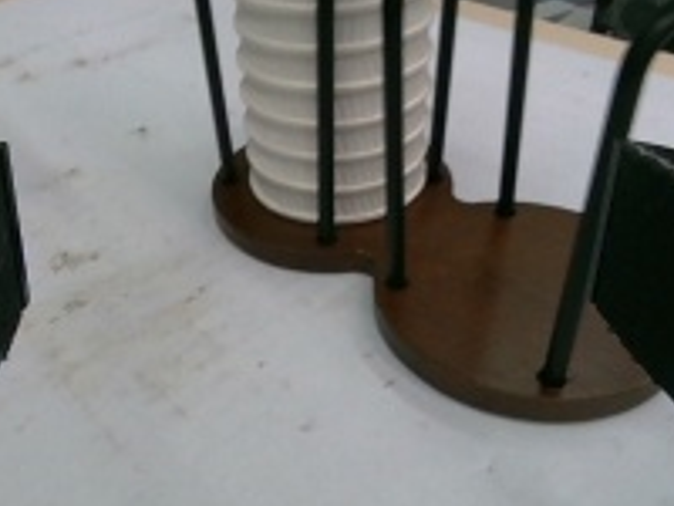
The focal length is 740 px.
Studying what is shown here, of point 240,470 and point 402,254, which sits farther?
point 402,254

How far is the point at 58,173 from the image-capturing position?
0.362 metres

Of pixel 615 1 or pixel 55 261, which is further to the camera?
pixel 615 1

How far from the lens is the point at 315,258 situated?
0.292 metres

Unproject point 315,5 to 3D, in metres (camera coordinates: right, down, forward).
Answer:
(-0.008, -0.084, 0.247)

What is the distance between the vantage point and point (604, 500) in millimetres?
217

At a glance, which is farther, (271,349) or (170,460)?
(271,349)

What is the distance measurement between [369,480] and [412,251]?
9.7 cm

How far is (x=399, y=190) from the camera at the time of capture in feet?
0.804

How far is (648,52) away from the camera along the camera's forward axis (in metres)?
0.171

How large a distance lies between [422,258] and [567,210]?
2.64 inches

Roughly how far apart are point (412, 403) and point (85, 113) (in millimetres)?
278

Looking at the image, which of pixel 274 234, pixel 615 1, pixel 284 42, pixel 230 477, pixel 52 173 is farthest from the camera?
pixel 615 1

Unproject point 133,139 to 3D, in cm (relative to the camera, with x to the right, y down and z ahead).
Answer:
(-11.2, -6.2, 38.9)

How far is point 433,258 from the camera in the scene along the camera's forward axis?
0.284 metres

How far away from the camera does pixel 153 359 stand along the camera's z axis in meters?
0.259

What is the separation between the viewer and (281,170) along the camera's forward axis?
0.970 ft

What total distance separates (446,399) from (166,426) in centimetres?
9.1

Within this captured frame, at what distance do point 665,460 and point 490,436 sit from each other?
0.049 meters

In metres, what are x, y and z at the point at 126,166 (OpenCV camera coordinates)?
(-0.109, -0.044, 0.367)

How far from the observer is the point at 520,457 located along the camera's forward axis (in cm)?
22.8

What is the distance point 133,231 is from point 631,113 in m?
0.216

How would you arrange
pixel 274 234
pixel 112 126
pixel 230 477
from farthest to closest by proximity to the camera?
pixel 112 126
pixel 274 234
pixel 230 477
